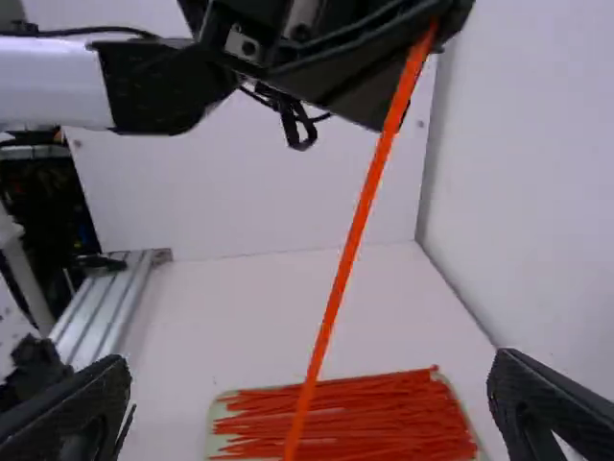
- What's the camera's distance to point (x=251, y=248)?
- 93.4 centimeters.
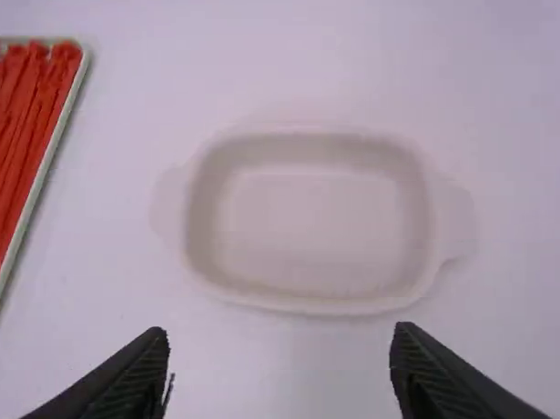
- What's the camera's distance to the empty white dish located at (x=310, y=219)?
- 30.4 centimeters.
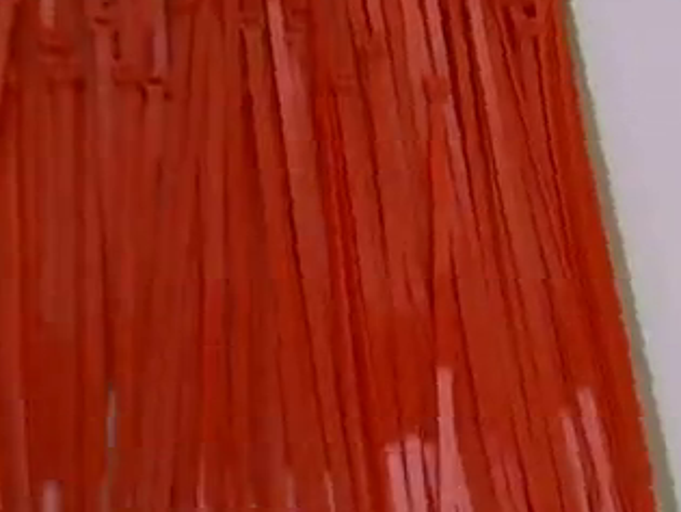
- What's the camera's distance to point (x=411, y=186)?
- 33.0 centimeters.
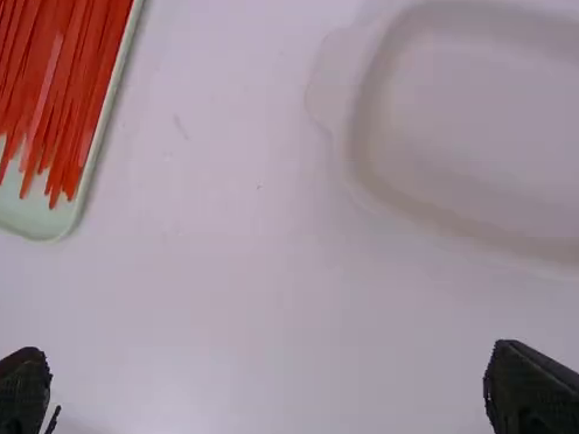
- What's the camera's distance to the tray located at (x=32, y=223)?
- 34.4 centimeters.
